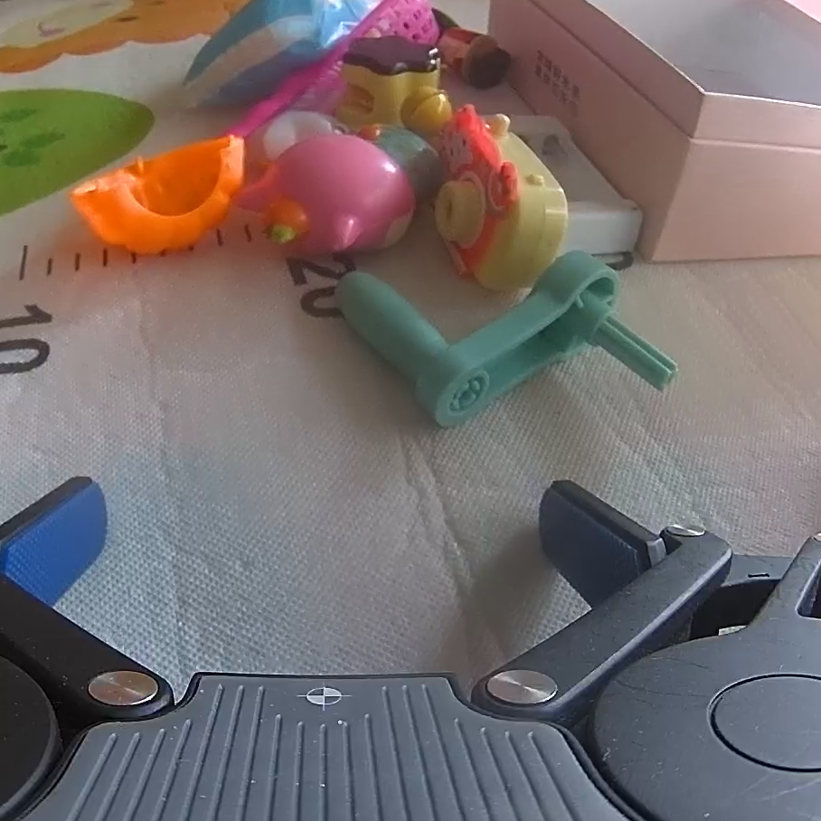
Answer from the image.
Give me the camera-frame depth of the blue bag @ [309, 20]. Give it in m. That's 0.256 metres.
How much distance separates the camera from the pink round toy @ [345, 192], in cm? Maybe 20.4 centimetres.
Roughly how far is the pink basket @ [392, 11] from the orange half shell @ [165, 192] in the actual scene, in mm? It's about 132 millimetres.
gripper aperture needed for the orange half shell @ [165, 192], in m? I'd estimate 0.053 metres.
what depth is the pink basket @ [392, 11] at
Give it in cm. Approximately 27.0 centimetres.
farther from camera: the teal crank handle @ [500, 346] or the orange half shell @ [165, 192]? Farther: the orange half shell
